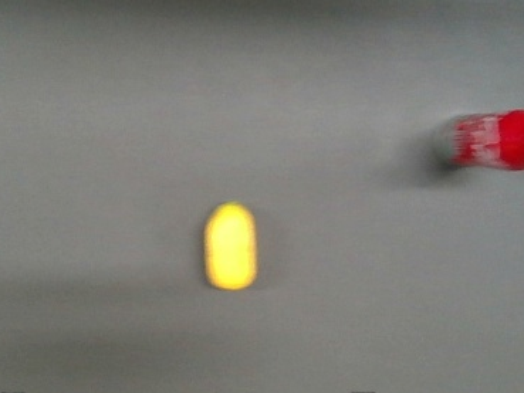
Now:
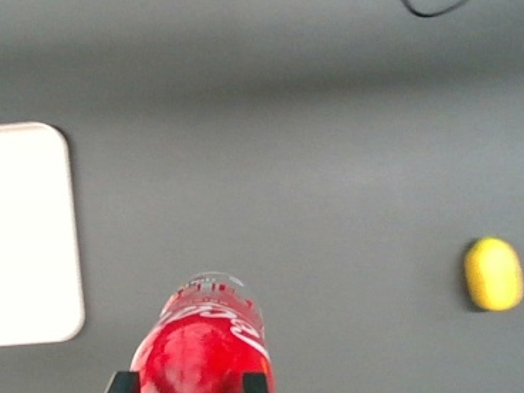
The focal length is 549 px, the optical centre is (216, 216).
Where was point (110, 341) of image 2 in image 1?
out of view
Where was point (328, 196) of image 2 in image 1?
[56, 130]
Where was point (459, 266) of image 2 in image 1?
[199, 232]
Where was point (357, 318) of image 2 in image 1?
[77, 277]
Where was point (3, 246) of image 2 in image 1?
out of view
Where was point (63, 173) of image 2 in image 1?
out of view
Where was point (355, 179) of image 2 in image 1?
[90, 114]
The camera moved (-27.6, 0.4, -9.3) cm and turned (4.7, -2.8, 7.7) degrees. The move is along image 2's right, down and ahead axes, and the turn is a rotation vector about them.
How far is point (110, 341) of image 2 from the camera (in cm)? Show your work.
Match in image 1: out of view, so can't triangulate
Depth ~ 66.9 cm
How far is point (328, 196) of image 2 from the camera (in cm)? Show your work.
Match in image 1: (56, 130)
Lens distortion: small
Corrected for the turn = (56, 130) rotated by (-4.7, 2.8, -7.7) degrees = (79, 196)
Disparity in x = 79 - 328 = -249 px
Pixels from centre = 79 - 216 = -137 px
Depth = (focal length * move right - pixels from centre * move ahead) / disparity = (549 * (-27.6) - (-137) * (-9.3)) / (-249) = (-15152.4 - 1274.1) / (-249) = -16426.5 / (-249) = 66.0 cm
